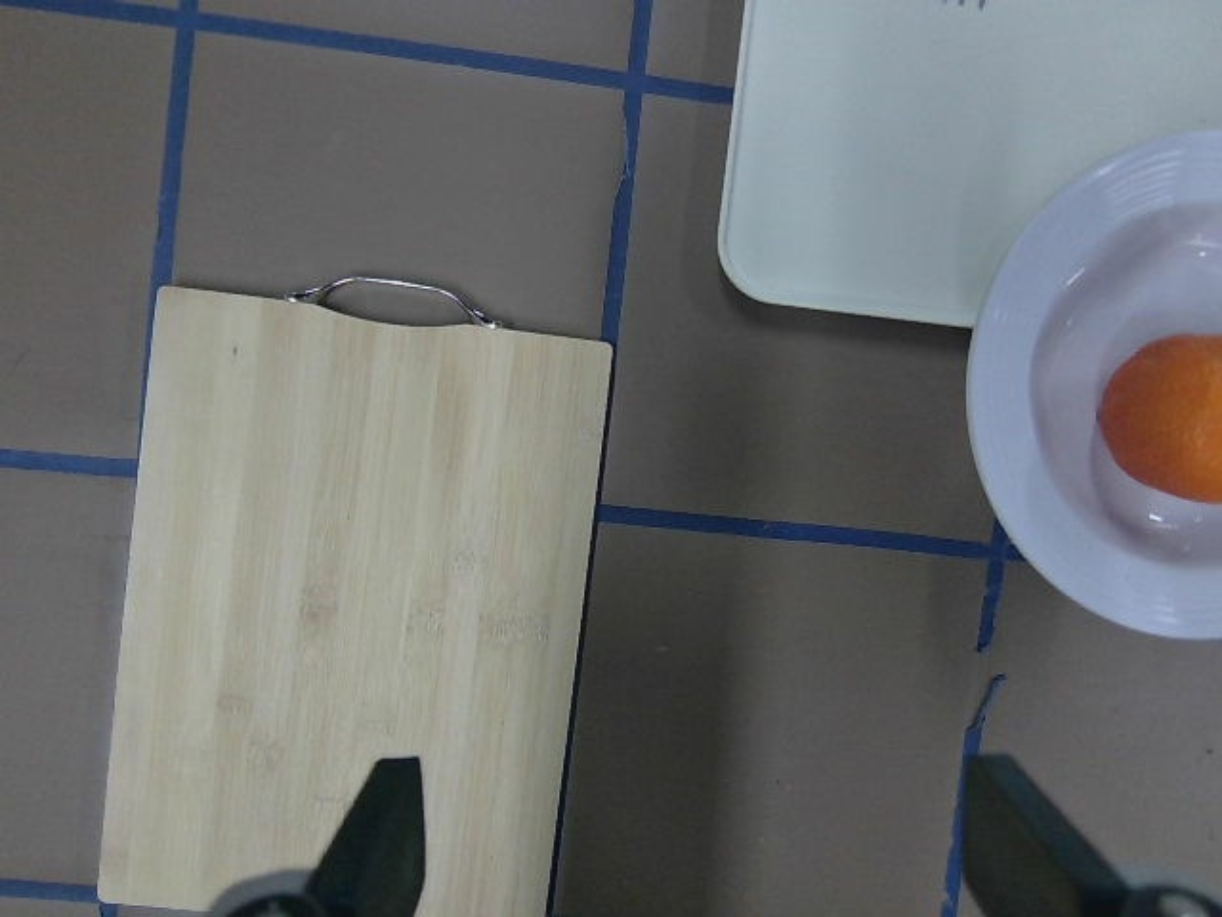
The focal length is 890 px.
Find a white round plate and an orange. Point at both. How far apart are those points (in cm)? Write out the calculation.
White round plate: at (1114, 268), depth ≈ 40.1 cm
Orange: at (1159, 409), depth ≈ 38.0 cm
Difference in the image plane ≈ 6.6 cm
Depth difference = 40.1 - 38.0 = 2.1 cm
Straight-line distance = sqrt(difference in the image plane^2 + depth difference^2) = sqrt(6.6^2 + 2.1^2) = 6.9 cm
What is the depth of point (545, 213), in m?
0.49
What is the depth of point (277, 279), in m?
0.48
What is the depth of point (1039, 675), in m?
0.52
